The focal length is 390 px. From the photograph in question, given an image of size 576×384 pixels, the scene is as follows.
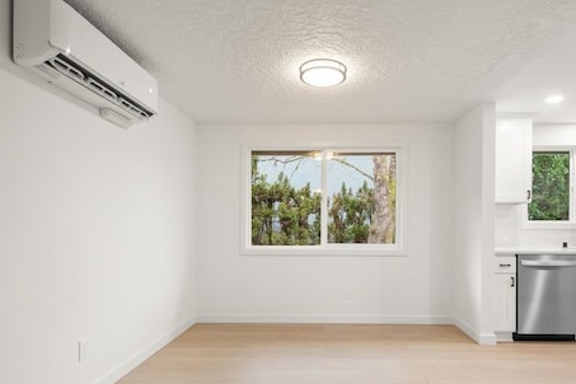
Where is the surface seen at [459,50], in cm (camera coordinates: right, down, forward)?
(118, -96, 263)

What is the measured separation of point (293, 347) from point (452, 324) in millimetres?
1974

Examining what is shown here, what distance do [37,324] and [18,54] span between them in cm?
137

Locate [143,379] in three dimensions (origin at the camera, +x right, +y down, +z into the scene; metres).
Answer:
(-1.07, 1.41, 2.95)

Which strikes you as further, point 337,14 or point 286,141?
point 286,141

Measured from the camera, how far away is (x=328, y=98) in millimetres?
3732

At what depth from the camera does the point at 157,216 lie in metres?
3.73

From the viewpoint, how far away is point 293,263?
4.61m

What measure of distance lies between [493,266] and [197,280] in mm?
3292

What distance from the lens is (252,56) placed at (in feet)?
9.41

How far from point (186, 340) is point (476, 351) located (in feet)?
9.21

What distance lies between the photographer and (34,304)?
218 centimetres

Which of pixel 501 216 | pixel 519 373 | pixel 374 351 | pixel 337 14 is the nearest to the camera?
pixel 337 14

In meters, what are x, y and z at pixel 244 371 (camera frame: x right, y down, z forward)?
(-0.33, 1.41, 3.01)

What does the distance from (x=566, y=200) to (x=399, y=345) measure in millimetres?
2750

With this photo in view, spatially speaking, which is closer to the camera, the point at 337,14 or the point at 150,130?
the point at 337,14

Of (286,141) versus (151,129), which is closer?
(151,129)

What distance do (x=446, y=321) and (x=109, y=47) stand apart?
13.6 feet

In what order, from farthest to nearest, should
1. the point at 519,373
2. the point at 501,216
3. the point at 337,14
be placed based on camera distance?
the point at 501,216
the point at 519,373
the point at 337,14

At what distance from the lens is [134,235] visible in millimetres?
3302

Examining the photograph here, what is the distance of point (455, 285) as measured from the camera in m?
4.25

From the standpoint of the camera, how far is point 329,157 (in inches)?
188

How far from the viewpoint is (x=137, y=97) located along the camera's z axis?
2839 millimetres
